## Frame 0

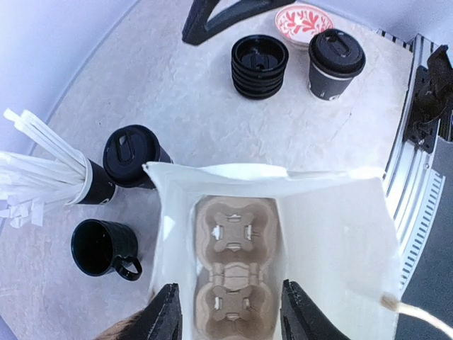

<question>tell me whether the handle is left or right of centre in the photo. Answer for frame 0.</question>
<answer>Left.</answer>
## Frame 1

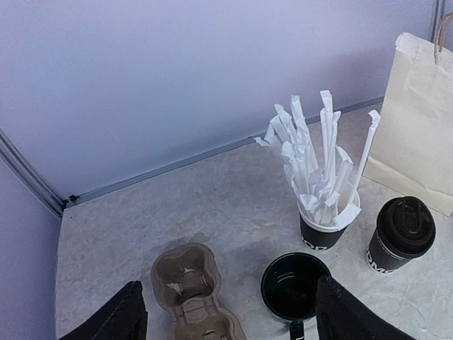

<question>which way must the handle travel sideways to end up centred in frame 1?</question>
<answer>Left.</answer>
